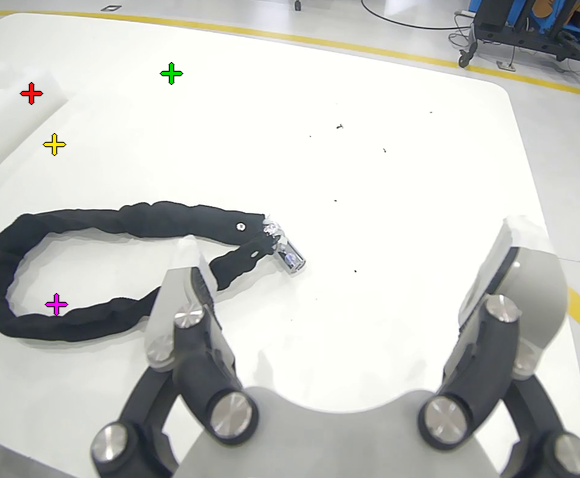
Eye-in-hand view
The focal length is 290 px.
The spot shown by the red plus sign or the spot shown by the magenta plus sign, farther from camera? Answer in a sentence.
When the spot shown by the red plus sign and the spot shown by the magenta plus sign are compared by camera distance, the farther is the spot shown by the red plus sign.
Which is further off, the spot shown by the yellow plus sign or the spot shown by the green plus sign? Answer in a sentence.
Checking the spot shown by the yellow plus sign against the spot shown by the green plus sign, the farther from the camera turns out to be the spot shown by the green plus sign.
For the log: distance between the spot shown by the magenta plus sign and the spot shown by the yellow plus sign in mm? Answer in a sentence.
Taking depth into account, the spot shown by the magenta plus sign and the spot shown by the yellow plus sign are 219 mm apart.
